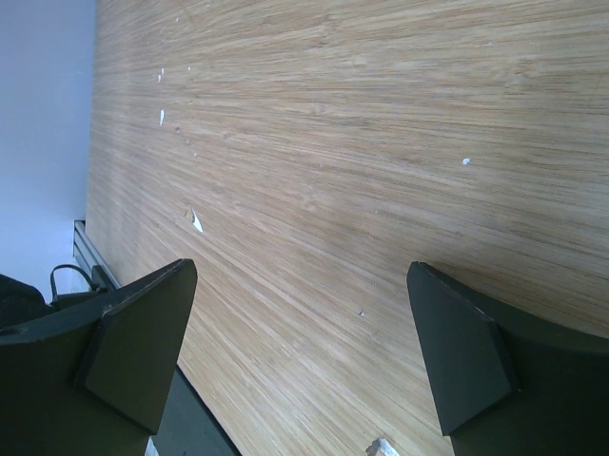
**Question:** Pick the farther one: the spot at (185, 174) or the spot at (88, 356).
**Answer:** the spot at (185, 174)

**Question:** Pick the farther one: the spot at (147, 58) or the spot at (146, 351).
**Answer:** the spot at (147, 58)

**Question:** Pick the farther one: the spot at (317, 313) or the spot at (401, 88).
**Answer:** the spot at (317, 313)

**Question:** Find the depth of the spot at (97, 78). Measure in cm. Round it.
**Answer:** 59 centimetres

